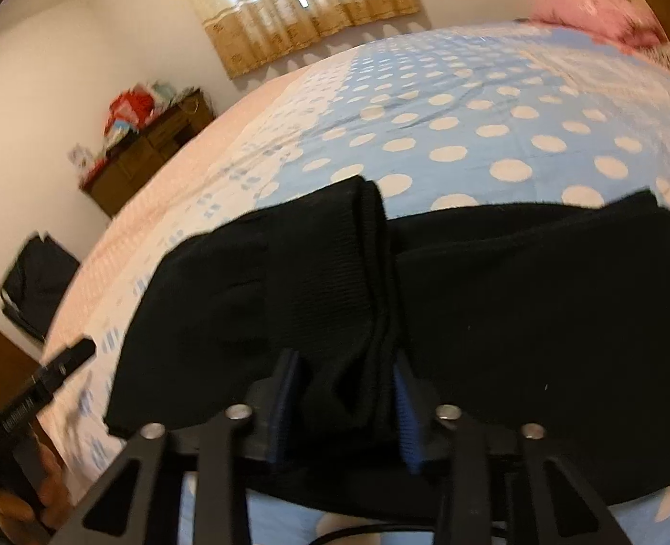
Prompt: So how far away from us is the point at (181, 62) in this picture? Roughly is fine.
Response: Roughly 174 cm

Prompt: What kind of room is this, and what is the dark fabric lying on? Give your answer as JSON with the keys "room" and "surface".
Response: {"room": "bedroom", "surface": "bed"}

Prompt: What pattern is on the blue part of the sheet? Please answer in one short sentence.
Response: It has white polka dots.

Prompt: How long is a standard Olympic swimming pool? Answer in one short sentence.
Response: An Olympic swimming pool is 50 metres long.

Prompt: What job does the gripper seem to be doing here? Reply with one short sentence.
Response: It seems to be folding or handling a piece of black clothing.

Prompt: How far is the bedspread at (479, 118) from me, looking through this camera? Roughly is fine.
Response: Roughly 22 cm

